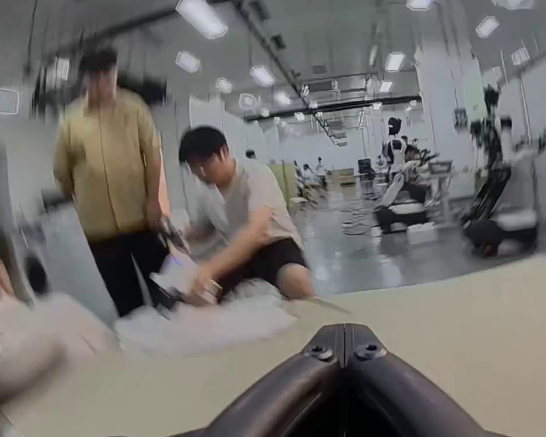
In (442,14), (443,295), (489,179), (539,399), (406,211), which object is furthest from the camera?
(442,14)

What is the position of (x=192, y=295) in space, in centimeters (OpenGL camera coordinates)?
(-33.3, -31.5, -133.0)

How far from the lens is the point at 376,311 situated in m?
0.978

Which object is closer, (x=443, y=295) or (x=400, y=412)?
(x=400, y=412)

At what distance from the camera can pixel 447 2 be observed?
4.885m

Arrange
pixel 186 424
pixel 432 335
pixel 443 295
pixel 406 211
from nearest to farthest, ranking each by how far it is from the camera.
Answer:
pixel 186 424
pixel 432 335
pixel 443 295
pixel 406 211

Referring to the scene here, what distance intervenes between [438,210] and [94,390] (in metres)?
4.162

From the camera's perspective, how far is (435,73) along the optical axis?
17.118ft

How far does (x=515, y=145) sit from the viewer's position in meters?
2.271

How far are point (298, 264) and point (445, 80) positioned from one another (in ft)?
18.089

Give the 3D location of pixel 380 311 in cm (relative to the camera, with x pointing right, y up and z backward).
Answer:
(32.2, -29.6, -97.1)

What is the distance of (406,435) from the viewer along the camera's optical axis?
0.062m

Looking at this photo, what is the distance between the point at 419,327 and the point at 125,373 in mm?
848

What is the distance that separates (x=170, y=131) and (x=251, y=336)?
7.066 metres

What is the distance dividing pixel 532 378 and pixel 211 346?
0.846m

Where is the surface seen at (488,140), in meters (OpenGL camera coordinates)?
(1.884, 0.672, -2.447)

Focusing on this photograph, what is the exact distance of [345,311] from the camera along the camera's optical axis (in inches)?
40.57

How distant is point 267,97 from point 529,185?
19.569ft

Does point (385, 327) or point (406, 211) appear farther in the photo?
point (406, 211)

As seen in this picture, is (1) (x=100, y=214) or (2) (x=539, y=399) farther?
(1) (x=100, y=214)

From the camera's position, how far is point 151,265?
1.834 meters

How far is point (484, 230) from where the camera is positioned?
2419 mm

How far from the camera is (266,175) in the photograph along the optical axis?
5.403 feet
